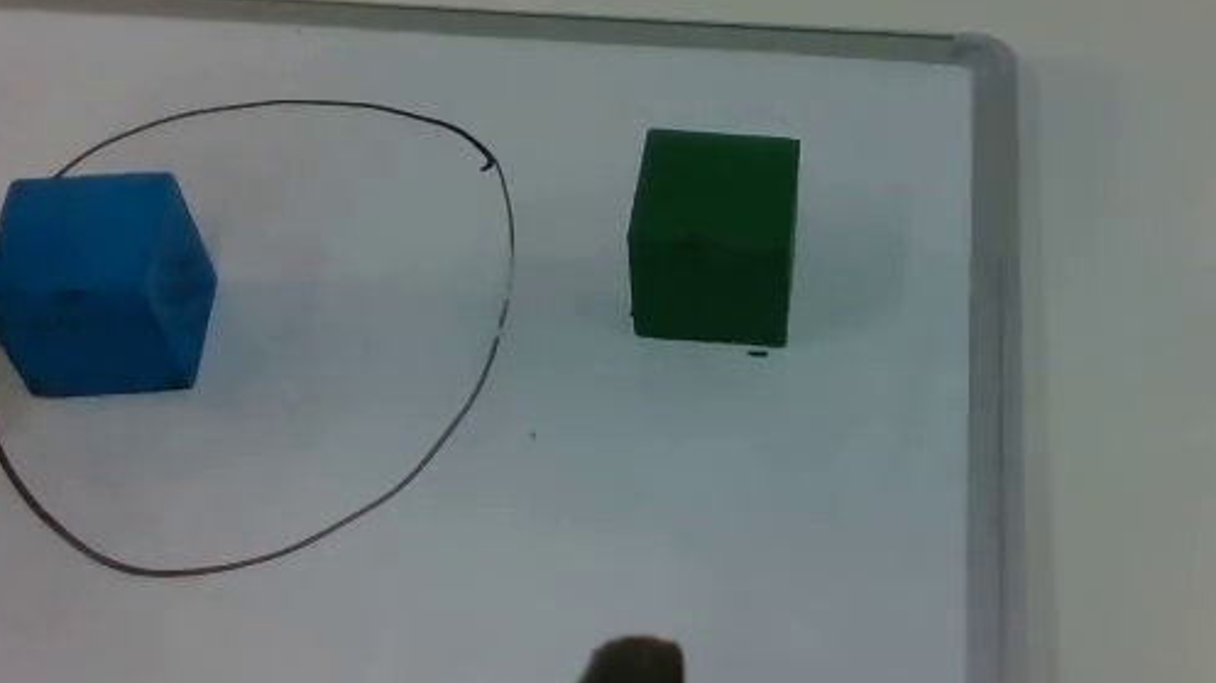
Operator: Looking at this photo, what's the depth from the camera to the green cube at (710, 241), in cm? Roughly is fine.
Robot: 45 cm
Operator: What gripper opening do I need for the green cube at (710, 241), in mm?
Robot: 50 mm
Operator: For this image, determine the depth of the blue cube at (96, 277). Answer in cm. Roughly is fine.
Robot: 44 cm
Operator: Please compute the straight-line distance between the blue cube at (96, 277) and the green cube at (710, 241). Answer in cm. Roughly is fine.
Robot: 18 cm
